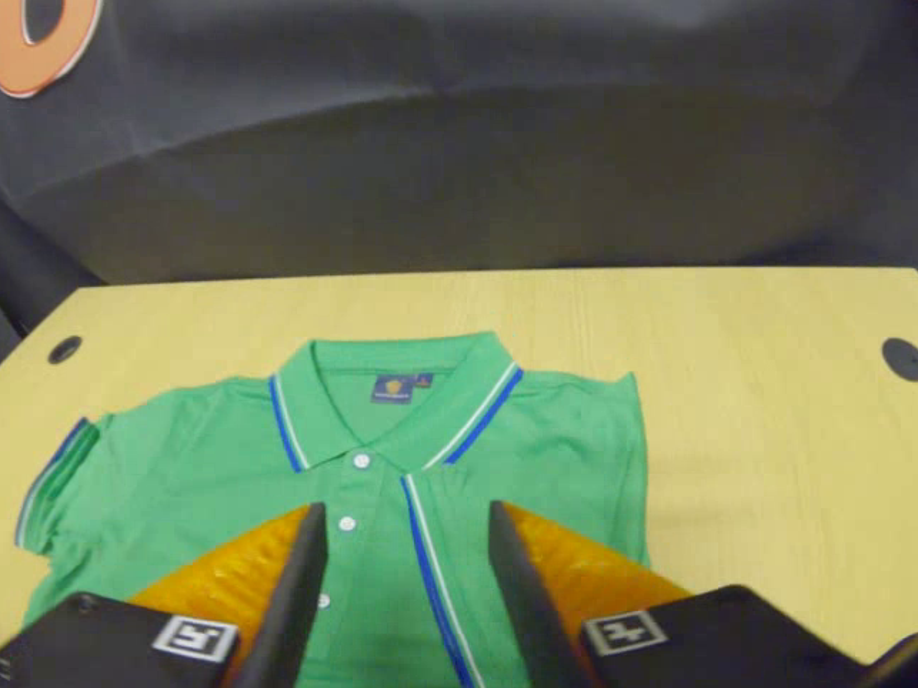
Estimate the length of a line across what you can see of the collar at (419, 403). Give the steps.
Actual size ≈ 15.5 cm
Edges: (274, 410), (504, 399)
Size in pixels = √((504 - 274)² + (410 - 399)²) = 230 px
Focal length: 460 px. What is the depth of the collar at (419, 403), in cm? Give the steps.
Distance from the camera = focal length × actual size / size in pixels = 460 × 15.5 / 230 = 31.0 cm
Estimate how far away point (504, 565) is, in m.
0.113
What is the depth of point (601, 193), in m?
0.333
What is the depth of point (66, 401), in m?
0.354
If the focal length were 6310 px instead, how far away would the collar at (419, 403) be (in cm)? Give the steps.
Distance from the camera = focal length × actual size / size in pixels = 6310 × 15.5 / 230 = 425.2 cm
